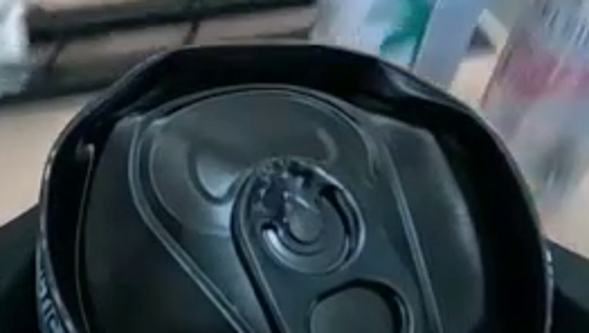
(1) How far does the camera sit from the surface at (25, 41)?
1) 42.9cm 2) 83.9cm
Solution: 1)
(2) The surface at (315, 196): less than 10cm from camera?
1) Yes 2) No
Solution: 1)
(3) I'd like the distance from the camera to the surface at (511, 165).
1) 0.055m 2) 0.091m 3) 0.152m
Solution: 2)
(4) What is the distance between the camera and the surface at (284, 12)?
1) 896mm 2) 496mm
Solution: 2)
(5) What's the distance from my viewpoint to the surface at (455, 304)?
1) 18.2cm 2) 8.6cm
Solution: 2)
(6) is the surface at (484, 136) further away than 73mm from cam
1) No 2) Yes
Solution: 2)
